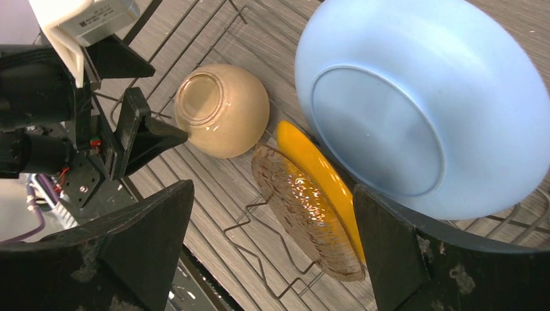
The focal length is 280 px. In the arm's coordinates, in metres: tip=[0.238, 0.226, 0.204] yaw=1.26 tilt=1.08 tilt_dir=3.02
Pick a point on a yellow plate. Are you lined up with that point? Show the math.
Yellow plate: pixel (296, 146)
Where the gripper would land, going straight down: (301, 192)
Gap right in the image ≈ -0.003 m
Gap up in the image ≈ 0.036 m
Image right, in the arm's axes = (cos(yaw), sin(yaw)) = (cos(1.26), sin(1.26)) = (0.306, 0.952)
Image up, in the arm's axes = (-sin(yaw), cos(yaw)) = (-0.952, 0.306)
Move = gap right × image right + gap up × image up = -0.003 × (0.306, 0.952) + 0.036 × (-0.952, 0.306) = (-0.035, 0.008) m
Goal = tip + move = (0.238, 0.226) + (-0.035, 0.008) = (0.203, 0.234) m
Distance to move = √((-0.035)² + 0.008²) = 0.036 m
Lined up (within 0.02 m)? 0.036 ≥ 0.02, so no
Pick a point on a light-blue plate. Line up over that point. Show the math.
Light-blue plate: pixel (423, 95)
Where the gripper would land, going straight down: (301, 192)
Gap right in the image ≈ 0.080 m
Gap up in the image ≈ 0.050 m
Image right, in the arm's axes = (cos(yaw), sin(yaw)) = (cos(1.26), sin(1.26)) = (0.306, 0.952)
Image up, in the arm's axes = (-sin(yaw), cos(yaw)) = (-0.952, 0.306)
Move = gap right × image right + gap up × image up = 0.080 × (0.306, 0.952) + 0.050 × (-0.952, 0.306) = (-0.023, 0.091) m
Goal = tip + move = (0.238, 0.226) + (-0.023, 0.091) = (0.215, 0.317) m
Distance to move = √((-0.023)² + 0.091²) = 0.094 m
Lined up before the move (within 0.02 m)? 0.094 ≥ 0.02, so no
